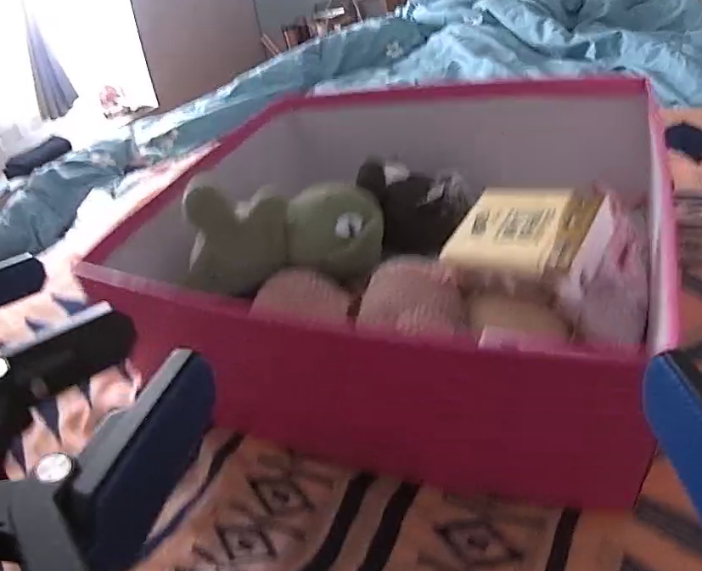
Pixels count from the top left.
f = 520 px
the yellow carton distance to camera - 24.3 centimeters
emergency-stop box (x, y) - Not in this picture
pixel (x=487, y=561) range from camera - 19.3 centimeters
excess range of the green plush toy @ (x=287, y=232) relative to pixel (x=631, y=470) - 13.8 centimeters
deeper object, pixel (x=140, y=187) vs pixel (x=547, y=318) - Pixel (x=140, y=187)
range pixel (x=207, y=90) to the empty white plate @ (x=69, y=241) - Not found
